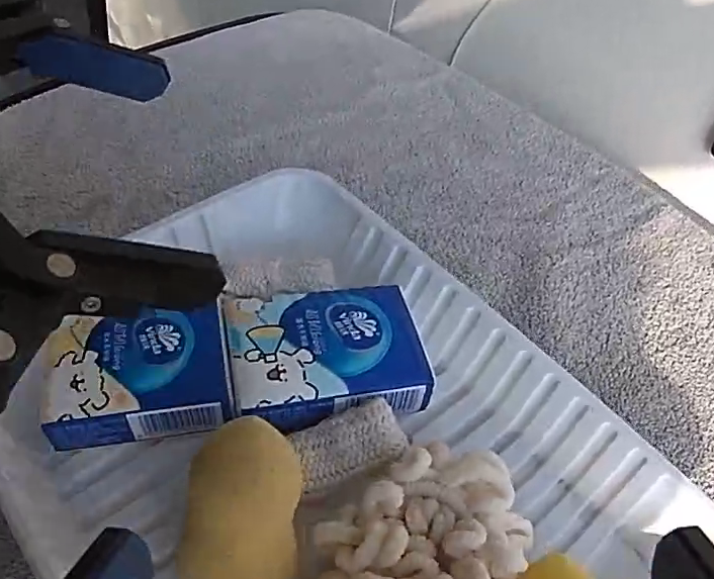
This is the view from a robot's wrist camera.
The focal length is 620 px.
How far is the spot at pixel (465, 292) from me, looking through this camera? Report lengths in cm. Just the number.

25.8

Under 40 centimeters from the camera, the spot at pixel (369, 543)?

Yep.

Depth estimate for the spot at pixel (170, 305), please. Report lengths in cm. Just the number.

15.8

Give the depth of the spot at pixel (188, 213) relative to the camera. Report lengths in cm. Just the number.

27.5

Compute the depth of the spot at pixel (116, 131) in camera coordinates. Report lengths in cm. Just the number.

37.5

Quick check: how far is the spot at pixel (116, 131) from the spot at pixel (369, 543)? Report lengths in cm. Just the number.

31.4

